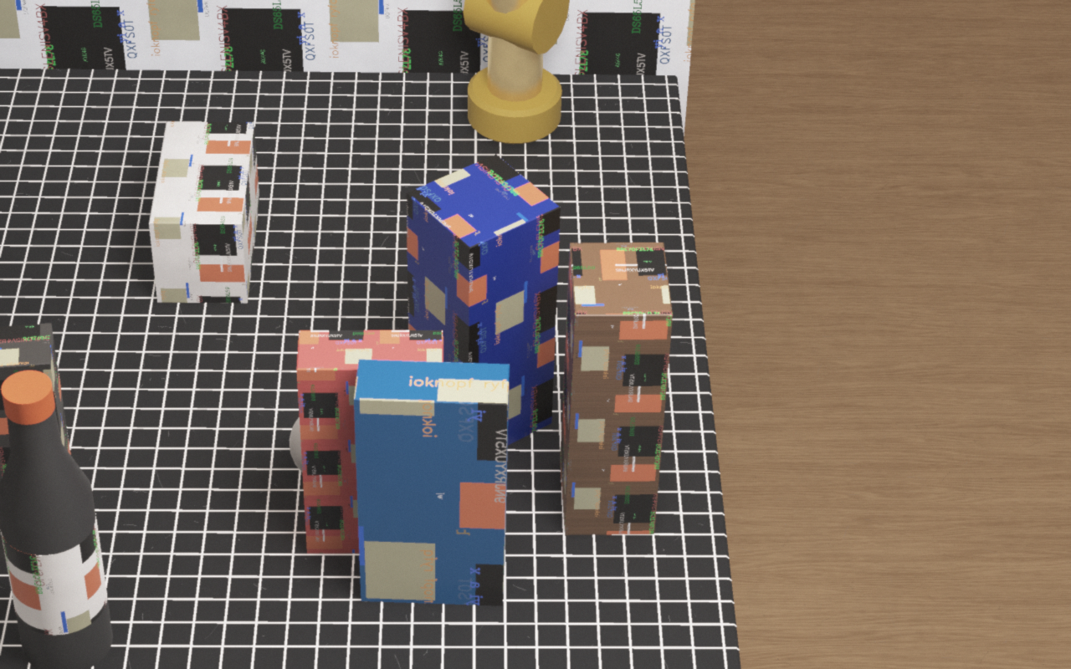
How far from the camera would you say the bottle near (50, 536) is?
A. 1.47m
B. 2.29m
A.

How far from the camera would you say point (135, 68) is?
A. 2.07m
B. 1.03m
A.

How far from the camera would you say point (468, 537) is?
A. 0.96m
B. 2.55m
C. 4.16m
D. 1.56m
D.

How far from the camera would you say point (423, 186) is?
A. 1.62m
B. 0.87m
A.

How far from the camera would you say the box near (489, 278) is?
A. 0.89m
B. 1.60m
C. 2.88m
B.

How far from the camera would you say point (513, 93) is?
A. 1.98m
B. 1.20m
A.

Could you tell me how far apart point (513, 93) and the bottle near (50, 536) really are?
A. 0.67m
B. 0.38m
A.

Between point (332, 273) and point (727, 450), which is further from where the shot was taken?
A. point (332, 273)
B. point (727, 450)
B.

